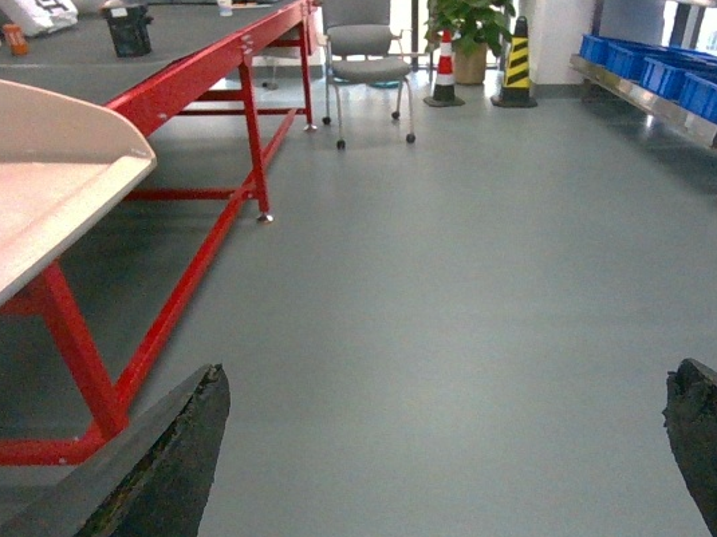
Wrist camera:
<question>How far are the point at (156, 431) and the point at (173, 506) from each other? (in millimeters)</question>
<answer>Around 12 millimetres, point to point.</answer>
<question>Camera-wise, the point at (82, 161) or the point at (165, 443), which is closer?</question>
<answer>Looks like the point at (165, 443).</answer>
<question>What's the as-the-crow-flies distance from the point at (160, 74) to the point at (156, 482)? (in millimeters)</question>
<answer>They're about 1460 millimetres apart.</answer>
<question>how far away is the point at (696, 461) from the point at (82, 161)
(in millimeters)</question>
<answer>Approximately 385 millimetres.</answer>
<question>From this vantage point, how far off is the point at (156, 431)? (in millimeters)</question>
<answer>Looks like 81 millimetres.</answer>
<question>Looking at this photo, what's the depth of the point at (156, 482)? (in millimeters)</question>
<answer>The point at (156, 482) sits about 77 millimetres away.</answer>
